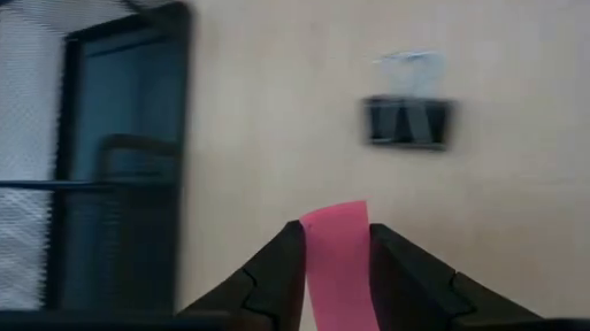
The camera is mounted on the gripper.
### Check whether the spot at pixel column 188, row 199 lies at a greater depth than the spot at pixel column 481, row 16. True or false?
true

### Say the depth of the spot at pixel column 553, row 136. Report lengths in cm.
about 13.3 cm

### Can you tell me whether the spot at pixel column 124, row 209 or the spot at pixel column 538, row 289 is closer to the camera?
the spot at pixel column 538, row 289

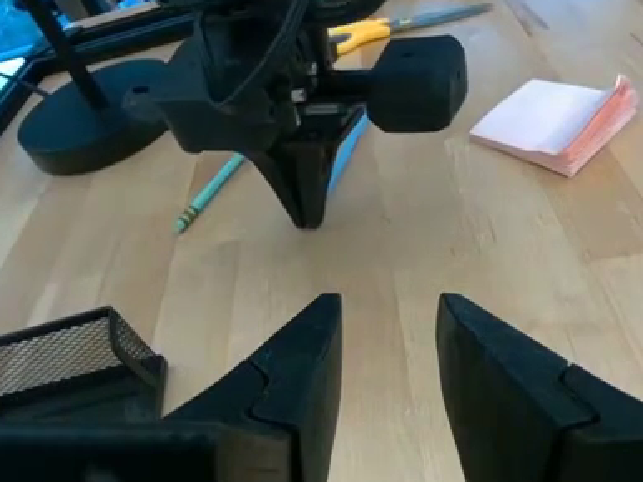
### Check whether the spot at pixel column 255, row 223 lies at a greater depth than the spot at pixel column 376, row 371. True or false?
true

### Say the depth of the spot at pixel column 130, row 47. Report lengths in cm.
about 62.9 cm

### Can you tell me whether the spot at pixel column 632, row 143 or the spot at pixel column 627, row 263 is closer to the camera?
the spot at pixel column 627, row 263

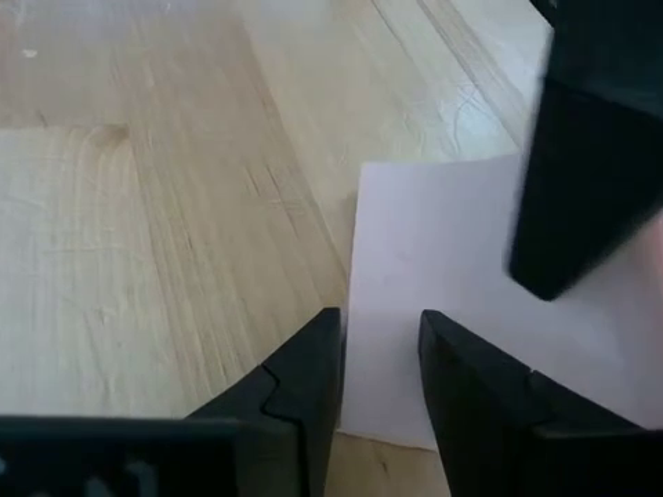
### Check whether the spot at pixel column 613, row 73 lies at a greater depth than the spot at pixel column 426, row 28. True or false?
false

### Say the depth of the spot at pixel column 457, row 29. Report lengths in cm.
about 15.0 cm

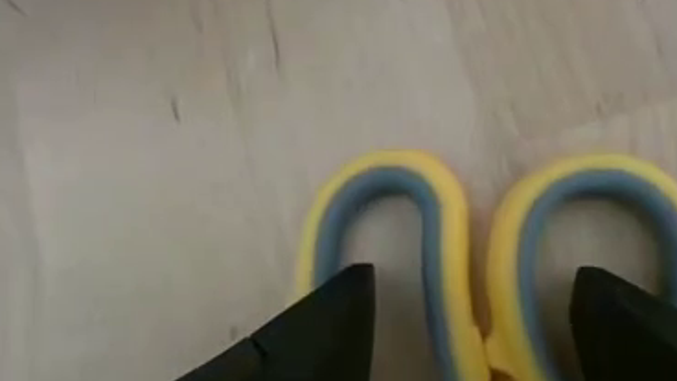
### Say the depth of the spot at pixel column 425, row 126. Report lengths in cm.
about 11.0 cm

